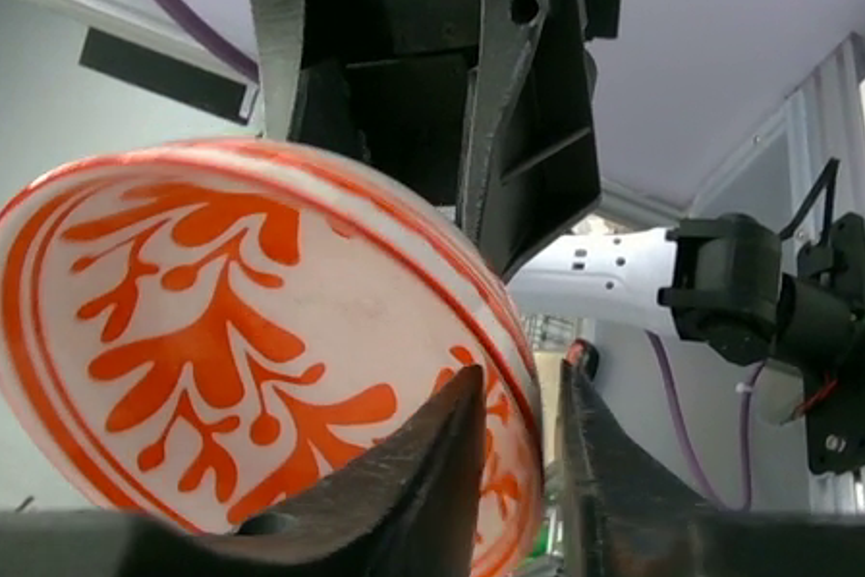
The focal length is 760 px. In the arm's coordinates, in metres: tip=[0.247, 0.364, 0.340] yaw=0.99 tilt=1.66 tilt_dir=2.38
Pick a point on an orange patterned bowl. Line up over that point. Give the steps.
Orange patterned bowl: pixel (213, 317)
Where the gripper would land: right of the image
Offset right in the image ≈ -0.042 m
Offset up in the image ≈ 0.030 m
Image right, in the arm's axes = (cos(yaw), sin(yaw)) = (cos(0.99), sin(0.99)) = (0.549, 0.836)
Image up, in the arm's axes = (-sin(yaw), cos(yaw)) = (-0.836, 0.549)
Move = offset right · image right + offset up · image up = -0.042 · (0.549, 0.836) + 0.030 · (-0.836, 0.549) = (-0.048, -0.019) m
Goal = tip + move = (0.247, 0.364) + (-0.048, -0.019) = (0.199, 0.345) m
Distance to move = √((-0.048)² + (-0.019)²) = 0.052 m
Lined up to begin with (within 0.02 m)? 0.052 ≥ 0.02, so no
